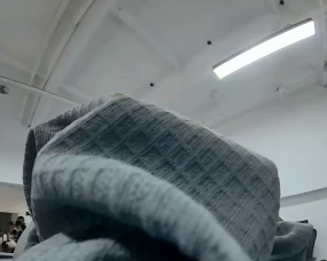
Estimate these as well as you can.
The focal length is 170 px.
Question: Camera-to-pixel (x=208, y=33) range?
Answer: 219 cm

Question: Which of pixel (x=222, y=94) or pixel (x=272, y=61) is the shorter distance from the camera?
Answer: pixel (x=272, y=61)

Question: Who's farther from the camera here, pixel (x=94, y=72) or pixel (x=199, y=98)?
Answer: pixel (x=199, y=98)

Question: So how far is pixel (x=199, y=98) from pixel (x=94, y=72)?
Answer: 176 cm

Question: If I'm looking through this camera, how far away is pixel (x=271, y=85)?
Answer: 263 cm

